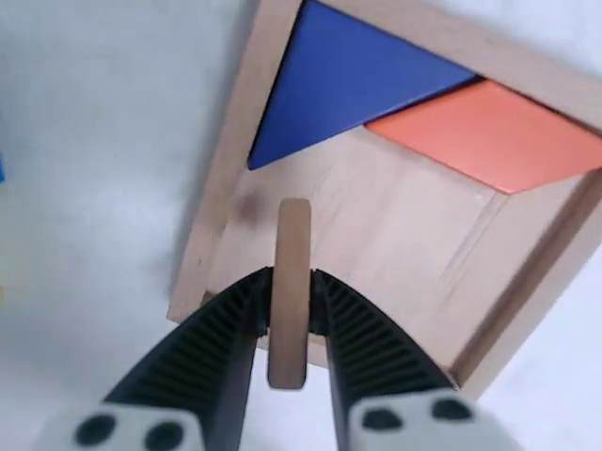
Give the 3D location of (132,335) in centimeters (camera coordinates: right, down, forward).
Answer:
(-6.8, 4.2, 16.2)

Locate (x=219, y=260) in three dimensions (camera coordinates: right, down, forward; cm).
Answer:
(-3.1, 1.2, 14.4)

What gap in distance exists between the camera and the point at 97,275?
0.151m

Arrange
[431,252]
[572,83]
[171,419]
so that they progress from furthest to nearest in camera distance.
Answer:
[431,252] > [572,83] > [171,419]

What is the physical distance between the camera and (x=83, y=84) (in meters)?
0.123

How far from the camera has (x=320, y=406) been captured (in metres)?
0.179

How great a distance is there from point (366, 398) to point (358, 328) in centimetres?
2.2

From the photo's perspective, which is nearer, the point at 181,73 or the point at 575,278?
the point at 181,73

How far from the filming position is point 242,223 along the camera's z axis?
0.455 ft

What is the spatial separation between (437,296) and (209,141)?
0.307ft

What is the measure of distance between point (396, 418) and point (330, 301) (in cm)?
4.1

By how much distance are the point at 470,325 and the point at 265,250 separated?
3.13 inches

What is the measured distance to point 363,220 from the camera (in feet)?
0.452

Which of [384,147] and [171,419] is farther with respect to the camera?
[384,147]

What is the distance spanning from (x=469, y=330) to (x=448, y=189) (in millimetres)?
57

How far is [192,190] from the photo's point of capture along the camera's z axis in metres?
0.135

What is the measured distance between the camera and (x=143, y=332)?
0.528 ft

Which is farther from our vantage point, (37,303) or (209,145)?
(37,303)

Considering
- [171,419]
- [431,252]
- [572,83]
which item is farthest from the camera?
[431,252]

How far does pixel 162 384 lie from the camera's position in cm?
8.4

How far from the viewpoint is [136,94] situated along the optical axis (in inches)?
4.86

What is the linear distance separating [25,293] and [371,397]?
138 mm

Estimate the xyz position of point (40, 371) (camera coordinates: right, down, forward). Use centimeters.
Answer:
(-10.9, 5.9, 17.1)
